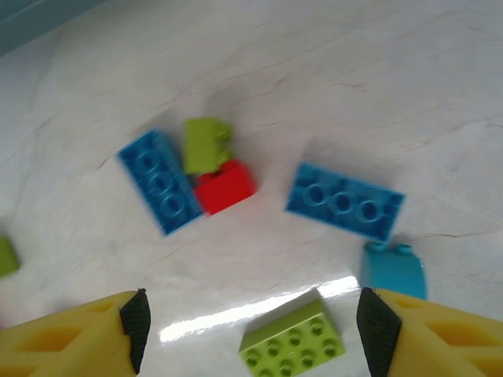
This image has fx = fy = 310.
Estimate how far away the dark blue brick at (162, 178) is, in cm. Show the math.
Actual size ≈ 6.2 cm
Endpoints: (139, 138), (188, 222)
Size in the image = √((188 − 139)² + (222 − 138)²) = 97 px
Depth = focal length × actual size / size in the image = 310 × 6.2 / 97 = 19.8 cm
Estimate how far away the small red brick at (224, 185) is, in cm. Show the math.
Actual size ≈ 2.1 cm
Endpoints: (218, 172), (233, 204)
Size in the image = √((233 − 218)² + (204 − 172)²) = 35 px
Depth = focal length × actual size / size in the image = 310 × 2.1 / 35 = 18.6 cm
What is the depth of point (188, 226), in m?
0.221
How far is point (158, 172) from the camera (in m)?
0.198
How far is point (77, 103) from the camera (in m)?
0.223
